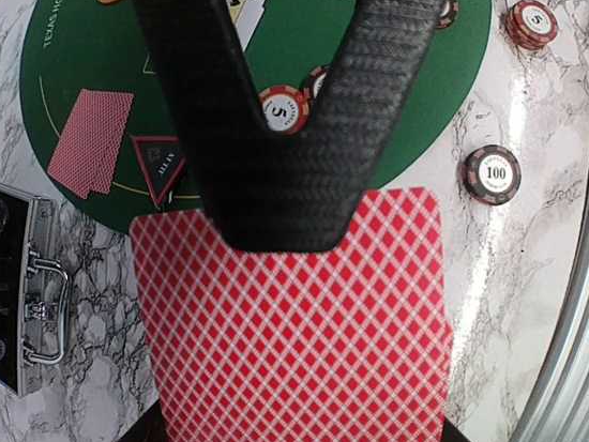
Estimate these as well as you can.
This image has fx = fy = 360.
Query: Now determine: pixel (226,87) or pixel (116,386), which is farther from the camera?
[A] pixel (226,87)
[B] pixel (116,386)
Result: B
Query: Distance between pixel (362,432) and pixel (584,145) please
[A] 28.0 centimetres
[B] 41.8 centimetres
Result: A
Query: Tell me the distance from the viewpoint to pixel (362,432).
[A] 13.0 centimetres
[B] 6.2 centimetres
Result: B
Query: Say the depth of pixel (375,346).
[A] 0.6 centimetres
[B] 6.2 centimetres
[C] 2.9 centimetres
[D] 1.4 centimetres
Result: B
Query: Please determine how far apart pixel (116,386) and pixel (63,161) are.
[A] 11.6 centimetres
[B] 21.2 centimetres
Result: B
